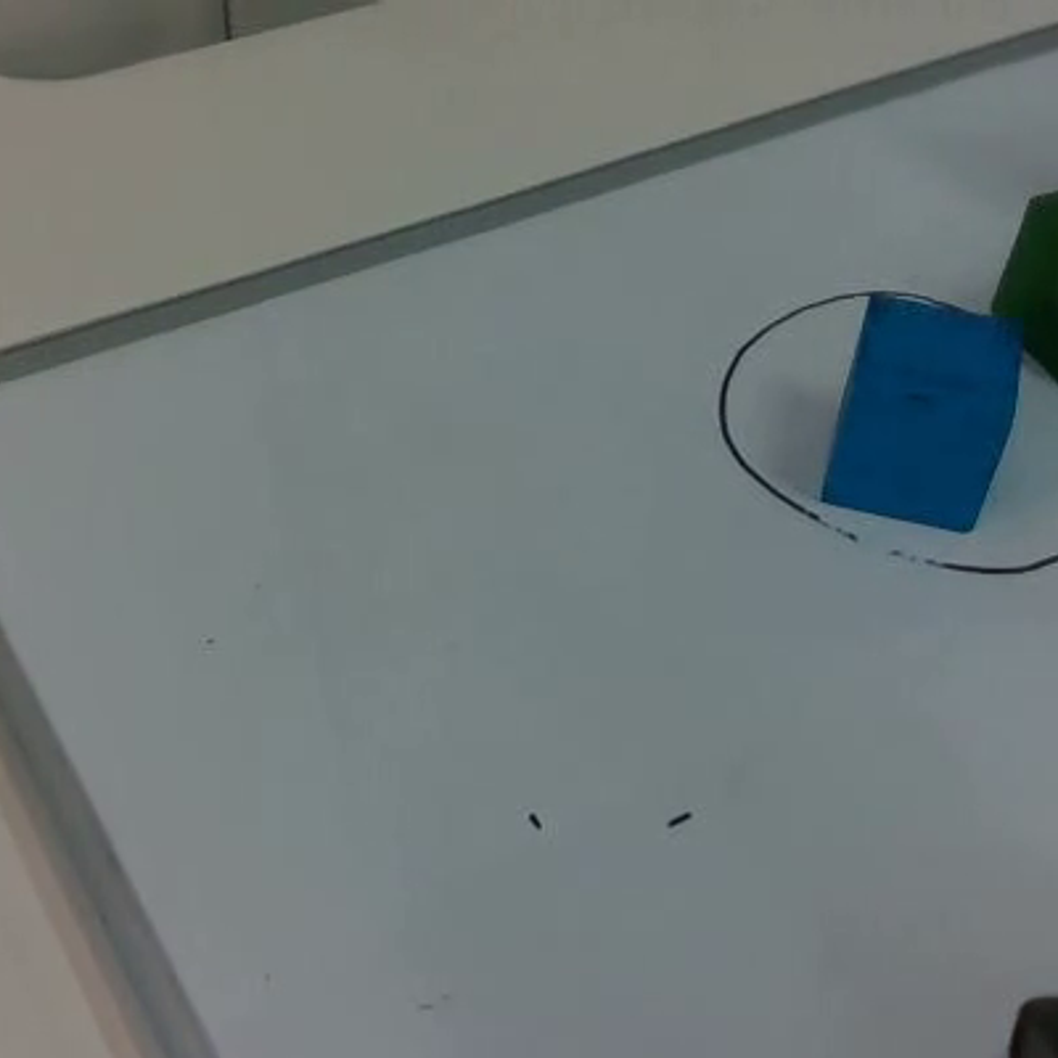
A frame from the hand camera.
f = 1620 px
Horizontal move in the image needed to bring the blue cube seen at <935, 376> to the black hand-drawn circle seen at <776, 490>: left.
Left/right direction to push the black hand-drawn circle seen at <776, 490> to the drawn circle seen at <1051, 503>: right.
